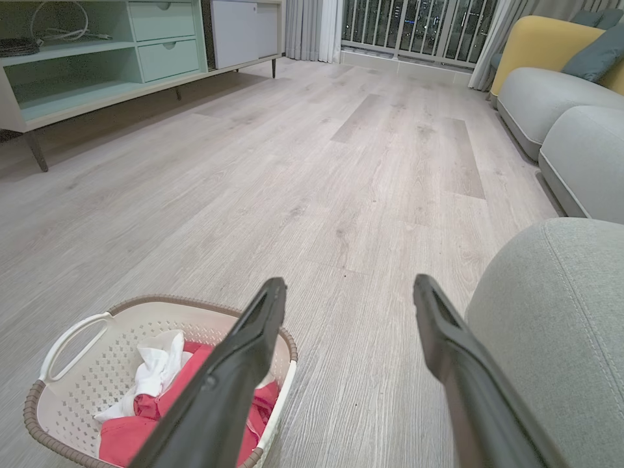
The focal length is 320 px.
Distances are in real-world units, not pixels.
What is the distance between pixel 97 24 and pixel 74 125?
463 millimetres

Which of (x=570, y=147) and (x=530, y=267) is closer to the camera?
(x=530, y=267)

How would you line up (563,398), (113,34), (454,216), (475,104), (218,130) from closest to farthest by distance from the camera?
1. (563,398)
2. (454,216)
3. (113,34)
4. (218,130)
5. (475,104)

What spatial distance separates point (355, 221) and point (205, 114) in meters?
1.214

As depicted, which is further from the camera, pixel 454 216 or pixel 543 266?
pixel 454 216

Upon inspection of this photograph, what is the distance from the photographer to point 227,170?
4.154 feet

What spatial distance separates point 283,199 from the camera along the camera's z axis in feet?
3.702

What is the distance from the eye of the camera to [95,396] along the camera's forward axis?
0.492 m

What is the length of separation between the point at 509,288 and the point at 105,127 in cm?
173.5

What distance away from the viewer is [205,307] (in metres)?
0.531

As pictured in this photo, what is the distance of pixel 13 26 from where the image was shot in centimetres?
119.0

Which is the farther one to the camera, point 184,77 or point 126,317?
point 184,77

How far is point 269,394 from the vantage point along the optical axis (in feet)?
1.616

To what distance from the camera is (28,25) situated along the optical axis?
1228 mm

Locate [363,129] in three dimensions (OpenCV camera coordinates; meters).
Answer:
(0.299, -0.602, 1.848)

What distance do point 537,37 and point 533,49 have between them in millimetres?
88

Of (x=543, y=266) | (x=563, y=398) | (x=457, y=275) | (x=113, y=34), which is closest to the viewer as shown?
(x=563, y=398)

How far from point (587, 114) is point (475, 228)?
0.717 m

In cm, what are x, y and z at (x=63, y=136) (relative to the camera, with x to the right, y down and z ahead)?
(-104.3, -41.2, 144.3)

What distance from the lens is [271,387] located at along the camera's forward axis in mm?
498

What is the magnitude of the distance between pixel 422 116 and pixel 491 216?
53.23 inches

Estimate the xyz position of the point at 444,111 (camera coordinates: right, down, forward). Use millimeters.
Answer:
(1028, -954, 2419)

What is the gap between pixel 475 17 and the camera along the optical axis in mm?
3504
